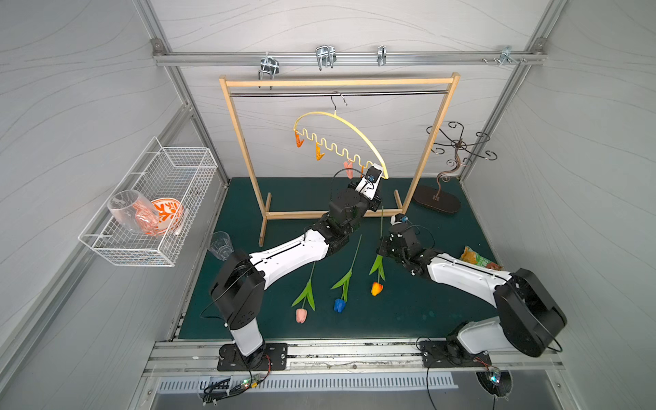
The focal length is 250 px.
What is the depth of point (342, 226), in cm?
60.1
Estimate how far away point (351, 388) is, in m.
0.706
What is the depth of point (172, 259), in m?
0.604
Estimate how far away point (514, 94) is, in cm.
92.7
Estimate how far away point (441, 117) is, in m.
0.723
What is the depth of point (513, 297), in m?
0.446
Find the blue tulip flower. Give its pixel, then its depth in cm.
(340, 303), 82.6 cm
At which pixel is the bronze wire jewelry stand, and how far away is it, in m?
(465, 150), 0.899 m
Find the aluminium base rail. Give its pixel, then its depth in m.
(167, 355), 0.750 m
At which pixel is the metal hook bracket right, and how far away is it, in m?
(505, 55), 0.786 m
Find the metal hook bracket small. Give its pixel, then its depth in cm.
(381, 57), 80.5 cm
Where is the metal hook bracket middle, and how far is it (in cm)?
(326, 54), 78.3 cm
